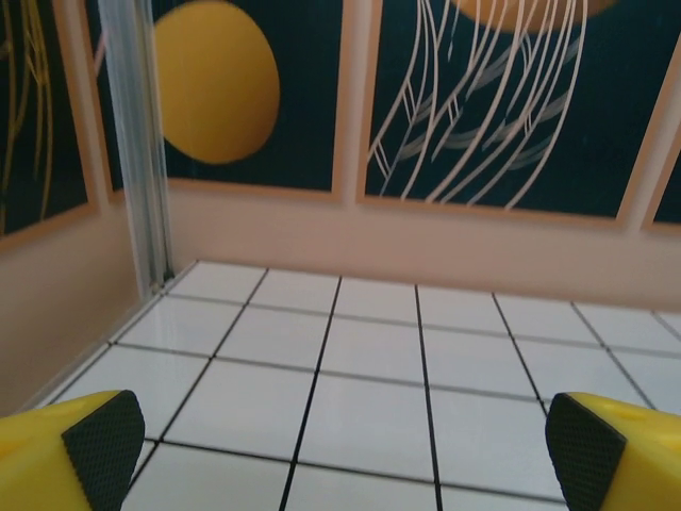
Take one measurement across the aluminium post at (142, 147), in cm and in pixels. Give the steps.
True size ~ 5.5 cm
Edges: (118, 151), (163, 145)
Size in pixels = sqrt((163 - 118)**2 + (151 - 145)**2) = 45 px
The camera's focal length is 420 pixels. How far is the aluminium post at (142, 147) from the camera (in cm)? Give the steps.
Distance = focal length * true size / size in pixels = 420 * 5.5 / 45 = 51.3 cm
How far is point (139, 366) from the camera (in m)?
0.376
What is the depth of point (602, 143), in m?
0.474
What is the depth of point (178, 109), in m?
0.507
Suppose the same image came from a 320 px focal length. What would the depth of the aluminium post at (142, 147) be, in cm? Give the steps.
Distance = focal length * true size / size in pixels = 320 * 5.5 / 45 = 39.1 cm
